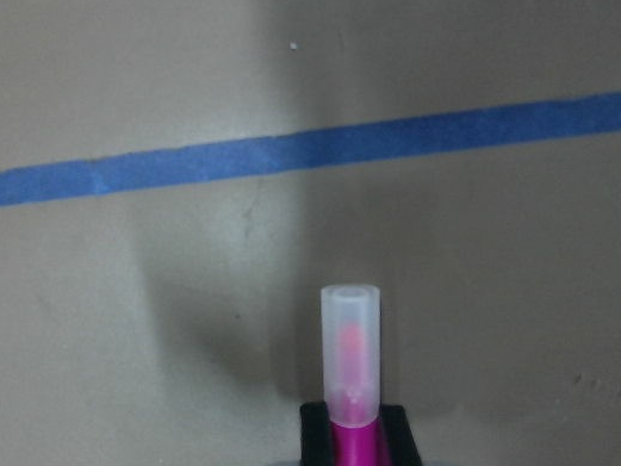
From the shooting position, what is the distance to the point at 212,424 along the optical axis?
164mm

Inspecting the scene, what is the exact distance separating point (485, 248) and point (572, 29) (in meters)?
0.060

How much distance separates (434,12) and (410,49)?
0.011 metres

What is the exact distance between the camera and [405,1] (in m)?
0.141

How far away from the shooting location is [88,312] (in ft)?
0.521

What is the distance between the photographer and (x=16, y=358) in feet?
0.531

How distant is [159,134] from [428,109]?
0.072 metres

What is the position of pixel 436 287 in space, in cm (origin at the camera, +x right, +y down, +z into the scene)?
(3.5, 1.5, 15.4)

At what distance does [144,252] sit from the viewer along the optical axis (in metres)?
0.155

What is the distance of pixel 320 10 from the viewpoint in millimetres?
142

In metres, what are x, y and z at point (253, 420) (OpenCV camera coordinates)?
(-0.017, 0.055, 0.163)

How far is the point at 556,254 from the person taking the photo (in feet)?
0.496

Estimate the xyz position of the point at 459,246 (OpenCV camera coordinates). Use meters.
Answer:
(0.041, 0.004, 0.152)

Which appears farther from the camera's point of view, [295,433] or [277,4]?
[295,433]

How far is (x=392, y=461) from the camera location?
0.397 ft

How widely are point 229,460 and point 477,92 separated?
0.417 ft

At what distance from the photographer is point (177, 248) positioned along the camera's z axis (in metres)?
0.155

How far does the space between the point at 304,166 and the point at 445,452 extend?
0.307ft

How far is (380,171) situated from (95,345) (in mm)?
96
